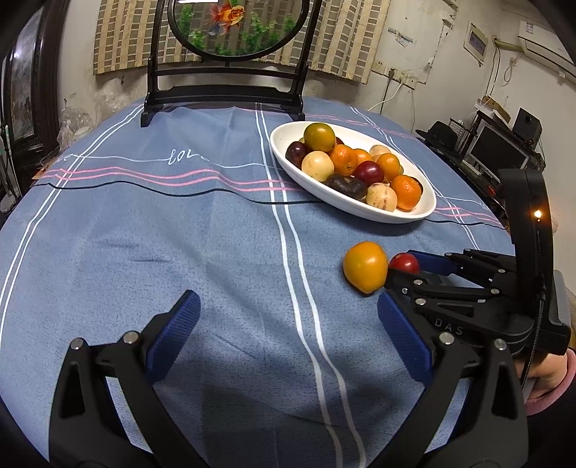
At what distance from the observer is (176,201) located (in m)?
0.203

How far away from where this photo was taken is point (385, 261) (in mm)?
165

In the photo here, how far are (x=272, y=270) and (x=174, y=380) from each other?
0.367ft

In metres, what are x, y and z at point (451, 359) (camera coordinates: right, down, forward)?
(0.056, 0.045, 0.050)

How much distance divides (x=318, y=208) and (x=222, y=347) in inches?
6.67

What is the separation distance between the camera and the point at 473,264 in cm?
14.0

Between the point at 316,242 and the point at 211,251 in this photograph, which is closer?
the point at 211,251

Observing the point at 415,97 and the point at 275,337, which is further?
the point at 415,97

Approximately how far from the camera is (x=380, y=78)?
969 millimetres

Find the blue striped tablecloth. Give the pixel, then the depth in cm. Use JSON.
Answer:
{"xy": [179, 234], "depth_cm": 17.5}

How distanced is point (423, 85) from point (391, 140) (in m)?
1.055

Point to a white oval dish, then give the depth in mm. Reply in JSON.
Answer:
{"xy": [360, 211], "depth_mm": 209}

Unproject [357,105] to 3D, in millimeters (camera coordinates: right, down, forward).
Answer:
(397, -701, 1078)

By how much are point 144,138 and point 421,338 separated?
16.39 inches

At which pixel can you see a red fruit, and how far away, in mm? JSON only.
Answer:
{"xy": [404, 261], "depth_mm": 174}

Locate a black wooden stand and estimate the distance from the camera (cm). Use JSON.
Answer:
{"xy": [223, 94], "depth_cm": 41.8}

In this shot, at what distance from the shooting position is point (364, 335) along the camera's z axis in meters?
0.145

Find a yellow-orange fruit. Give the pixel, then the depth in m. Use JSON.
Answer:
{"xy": [364, 265], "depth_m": 0.164}

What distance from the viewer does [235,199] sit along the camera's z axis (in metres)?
0.214

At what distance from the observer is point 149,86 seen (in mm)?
330

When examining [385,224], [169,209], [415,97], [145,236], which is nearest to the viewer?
[145,236]

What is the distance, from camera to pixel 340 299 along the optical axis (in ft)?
0.548
